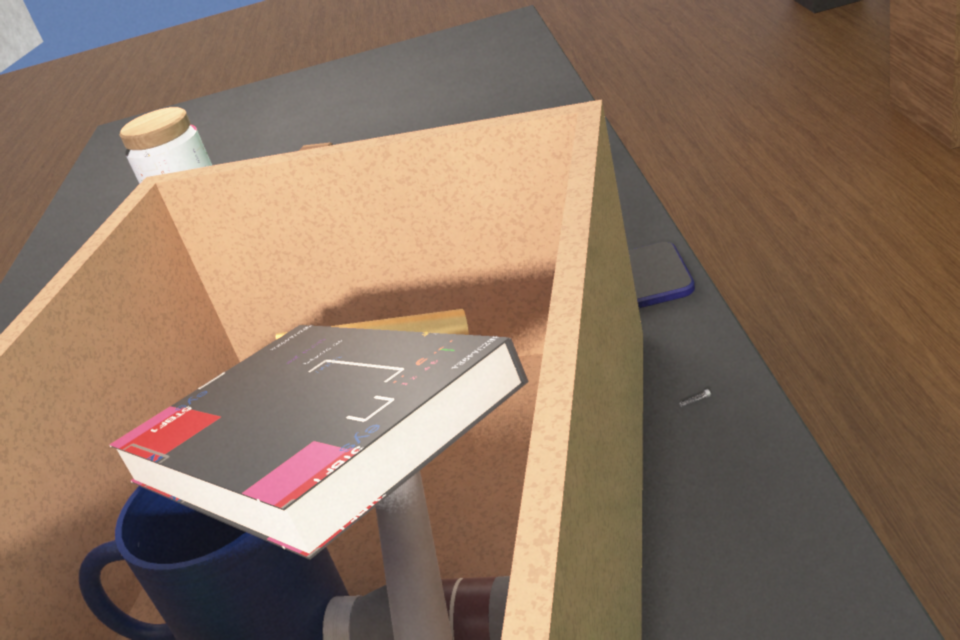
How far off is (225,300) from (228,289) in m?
0.010

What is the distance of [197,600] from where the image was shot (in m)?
0.415

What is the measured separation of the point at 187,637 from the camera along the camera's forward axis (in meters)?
0.435

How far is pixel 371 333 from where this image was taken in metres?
0.457

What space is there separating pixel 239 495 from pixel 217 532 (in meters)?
0.154

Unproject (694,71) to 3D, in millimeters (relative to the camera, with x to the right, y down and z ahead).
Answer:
(608, -704, 2693)

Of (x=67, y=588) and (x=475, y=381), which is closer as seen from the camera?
(x=475, y=381)

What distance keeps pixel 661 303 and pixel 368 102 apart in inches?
24.05

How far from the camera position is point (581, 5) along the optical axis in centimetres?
344.6

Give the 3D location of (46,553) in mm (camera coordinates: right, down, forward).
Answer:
(-218, 117, 478)

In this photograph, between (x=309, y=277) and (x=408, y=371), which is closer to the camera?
(x=408, y=371)

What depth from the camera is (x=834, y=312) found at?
165.9cm

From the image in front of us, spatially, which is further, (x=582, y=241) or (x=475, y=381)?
(x=582, y=241)

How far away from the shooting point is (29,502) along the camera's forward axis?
0.471 meters

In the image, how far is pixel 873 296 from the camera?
167.0 centimetres

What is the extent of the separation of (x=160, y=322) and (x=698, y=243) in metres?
1.506

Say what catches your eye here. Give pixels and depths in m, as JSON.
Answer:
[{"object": "mug", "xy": [212, 585], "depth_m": 0.411}]

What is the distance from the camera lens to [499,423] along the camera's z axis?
595mm
